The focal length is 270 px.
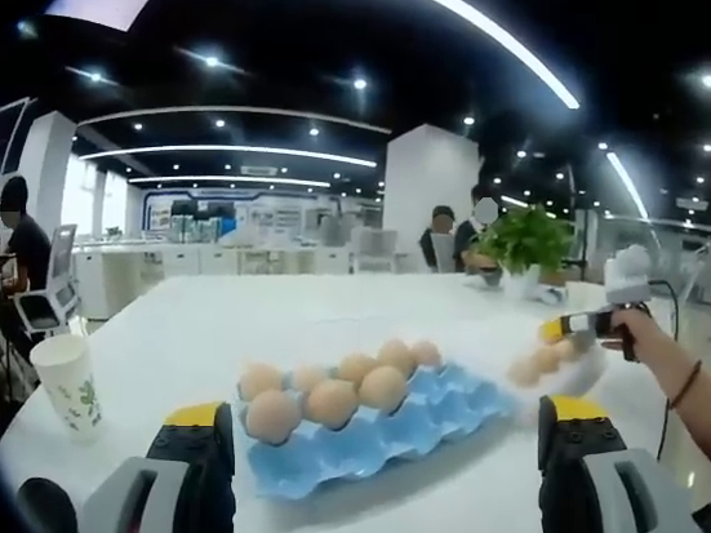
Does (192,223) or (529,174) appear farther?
(192,223)

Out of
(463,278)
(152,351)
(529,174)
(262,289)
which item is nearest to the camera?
(152,351)

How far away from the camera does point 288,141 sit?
4709 mm

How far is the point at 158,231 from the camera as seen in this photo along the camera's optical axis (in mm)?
4846

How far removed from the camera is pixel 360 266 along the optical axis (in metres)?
3.101

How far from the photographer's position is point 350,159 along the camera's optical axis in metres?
5.300

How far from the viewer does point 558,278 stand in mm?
798

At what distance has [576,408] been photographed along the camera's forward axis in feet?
0.234

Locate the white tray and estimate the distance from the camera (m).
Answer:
(563, 372), 0.242 m

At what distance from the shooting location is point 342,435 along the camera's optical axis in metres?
0.174

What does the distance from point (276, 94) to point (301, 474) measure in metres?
4.114

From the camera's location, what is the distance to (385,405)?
202mm

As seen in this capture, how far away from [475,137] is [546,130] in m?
1.179

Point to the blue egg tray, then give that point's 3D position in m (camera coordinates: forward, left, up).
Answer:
(434, 413), at (0.204, -0.066, -0.127)

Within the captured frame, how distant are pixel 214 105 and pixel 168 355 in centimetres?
427.6

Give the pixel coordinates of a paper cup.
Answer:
[70, 385]

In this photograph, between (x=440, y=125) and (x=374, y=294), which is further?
(x=440, y=125)

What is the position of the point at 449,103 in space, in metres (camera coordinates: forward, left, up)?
(3.110, -1.231, 2.246)

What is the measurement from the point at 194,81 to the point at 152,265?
2445 millimetres

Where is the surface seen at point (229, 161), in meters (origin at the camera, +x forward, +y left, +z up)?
(5.228, 2.797, 2.277)
